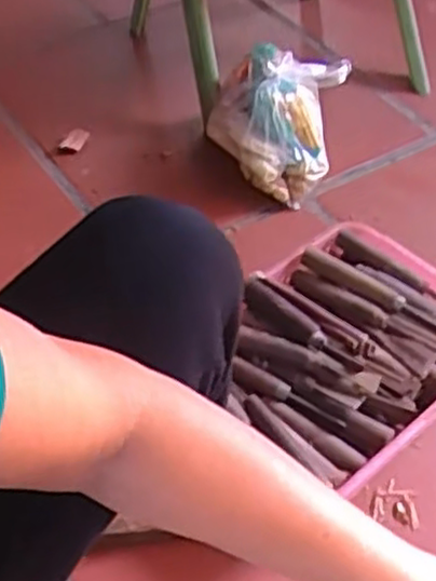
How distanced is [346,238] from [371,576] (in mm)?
524

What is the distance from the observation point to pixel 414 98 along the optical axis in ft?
4.001

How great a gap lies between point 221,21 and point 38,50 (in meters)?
0.307

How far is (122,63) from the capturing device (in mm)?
1318

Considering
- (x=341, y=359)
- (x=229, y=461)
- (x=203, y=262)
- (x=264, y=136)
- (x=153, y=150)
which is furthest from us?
(x=153, y=150)

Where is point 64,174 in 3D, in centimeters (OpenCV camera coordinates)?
(-21.3, -16.0, 108.1)

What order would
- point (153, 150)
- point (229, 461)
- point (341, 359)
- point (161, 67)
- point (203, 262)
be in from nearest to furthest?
point (229, 461)
point (203, 262)
point (341, 359)
point (153, 150)
point (161, 67)

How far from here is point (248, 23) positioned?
135.2 centimetres

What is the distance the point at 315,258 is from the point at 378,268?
73mm

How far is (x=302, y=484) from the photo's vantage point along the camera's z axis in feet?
1.293

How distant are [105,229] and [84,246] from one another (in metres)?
0.017

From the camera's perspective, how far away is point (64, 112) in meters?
1.235

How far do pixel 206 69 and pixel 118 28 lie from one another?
32.0 centimetres

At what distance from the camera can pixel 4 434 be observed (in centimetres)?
27.5

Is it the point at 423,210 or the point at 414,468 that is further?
the point at 423,210

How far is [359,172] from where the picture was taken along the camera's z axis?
110.4 centimetres

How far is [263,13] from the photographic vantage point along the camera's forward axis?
1377 millimetres

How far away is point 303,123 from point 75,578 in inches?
24.64

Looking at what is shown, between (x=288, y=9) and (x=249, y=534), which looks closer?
(x=249, y=534)

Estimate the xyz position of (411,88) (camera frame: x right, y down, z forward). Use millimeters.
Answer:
(303, -316, 1247)

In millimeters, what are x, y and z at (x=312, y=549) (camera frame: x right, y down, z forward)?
(48, 131, 387)

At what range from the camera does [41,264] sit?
1.485ft

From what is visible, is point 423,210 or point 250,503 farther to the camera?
point 423,210
